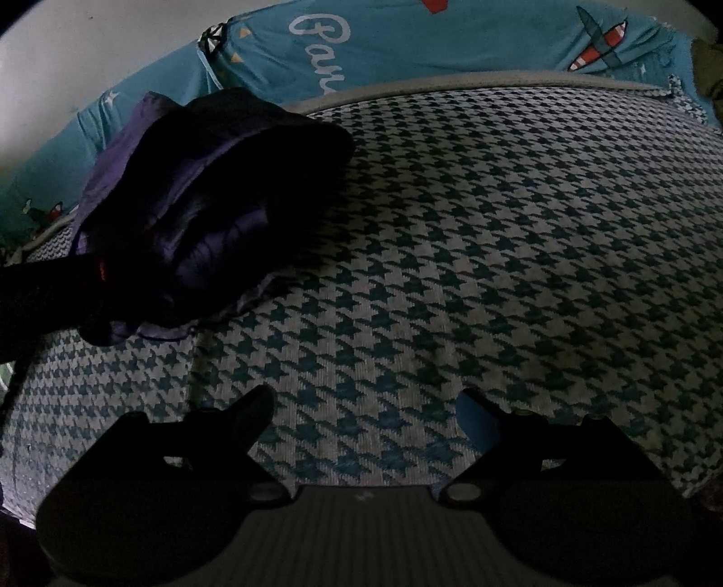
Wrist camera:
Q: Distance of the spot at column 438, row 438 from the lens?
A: approximately 16.2 cm
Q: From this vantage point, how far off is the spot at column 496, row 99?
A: approximately 34.2 cm
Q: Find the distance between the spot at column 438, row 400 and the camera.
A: approximately 17.4 cm
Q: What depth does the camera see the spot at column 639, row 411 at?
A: approximately 14.2 cm
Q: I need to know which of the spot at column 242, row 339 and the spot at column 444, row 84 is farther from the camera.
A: the spot at column 444, row 84
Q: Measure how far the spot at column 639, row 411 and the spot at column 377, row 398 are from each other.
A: approximately 15.8 cm
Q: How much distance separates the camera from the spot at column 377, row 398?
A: approximately 18.1 cm
